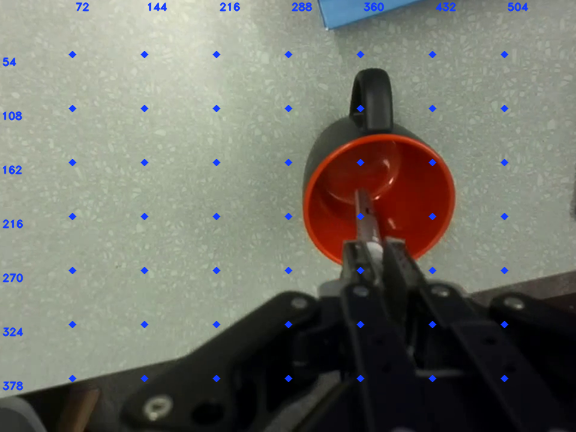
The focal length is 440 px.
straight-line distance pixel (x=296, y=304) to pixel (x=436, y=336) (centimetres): 3.7
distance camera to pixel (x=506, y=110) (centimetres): 31.6
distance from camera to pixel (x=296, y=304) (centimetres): 11.8
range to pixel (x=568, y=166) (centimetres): 33.5
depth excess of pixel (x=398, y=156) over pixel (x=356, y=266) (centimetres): 16.6
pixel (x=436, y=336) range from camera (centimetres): 11.1
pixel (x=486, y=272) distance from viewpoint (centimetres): 37.7
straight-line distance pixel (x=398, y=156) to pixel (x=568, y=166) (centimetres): 13.7
